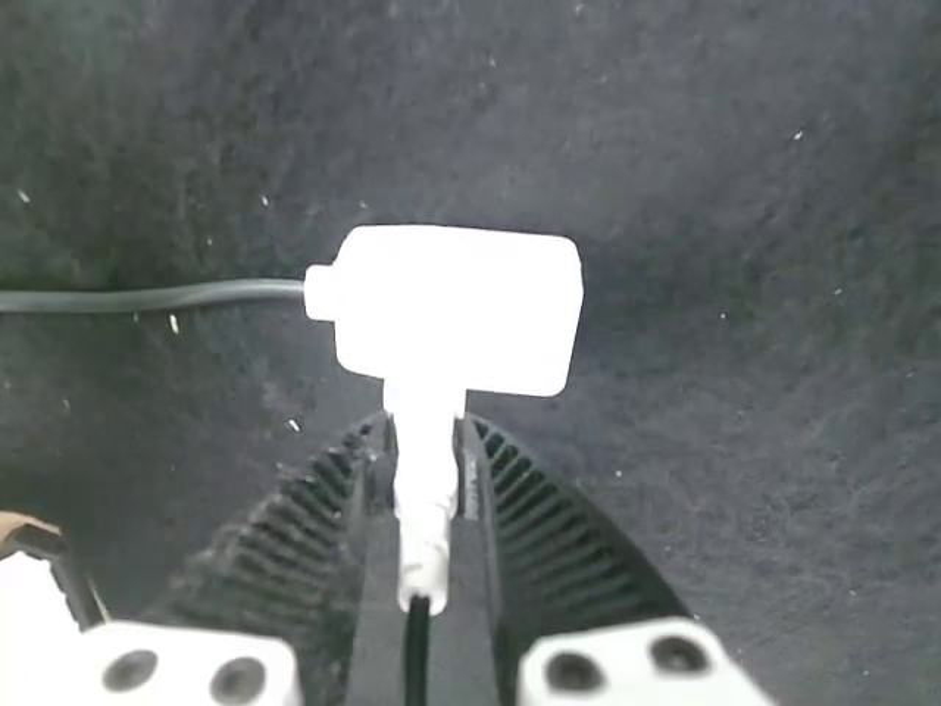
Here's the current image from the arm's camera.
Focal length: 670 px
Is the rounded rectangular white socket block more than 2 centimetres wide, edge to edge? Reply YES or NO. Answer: YES
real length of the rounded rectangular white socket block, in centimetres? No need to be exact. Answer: 5 centimetres
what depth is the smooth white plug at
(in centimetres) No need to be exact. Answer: 12 centimetres
